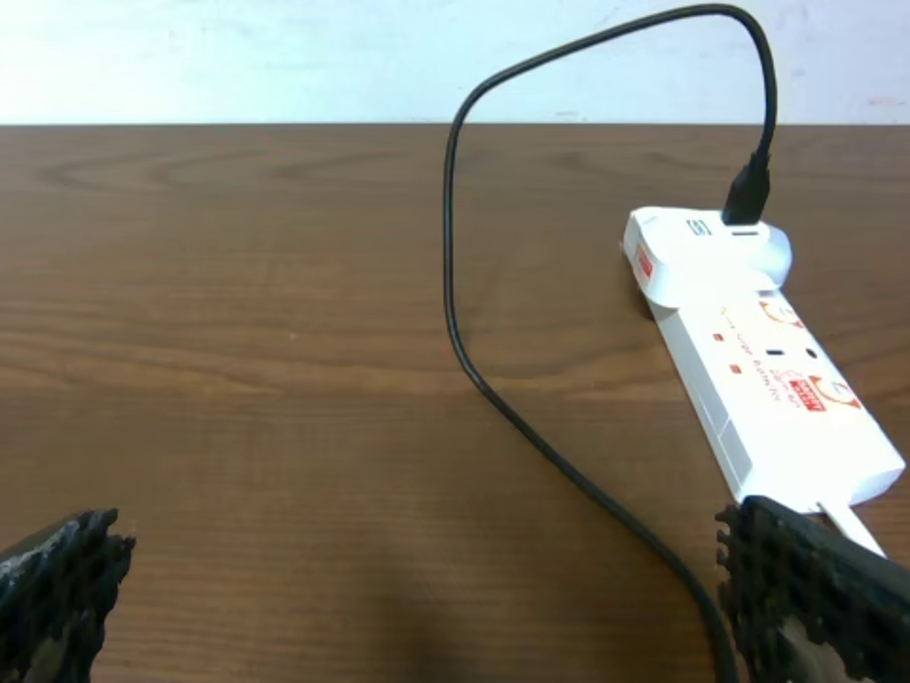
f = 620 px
In the direction the gripper is pointing, how far off is the charger at (x=804, y=452), in centimetres? -> 12.4 cm
Is it a move to the right to line the TCP up with the charger at (x=804, y=452)? -> yes
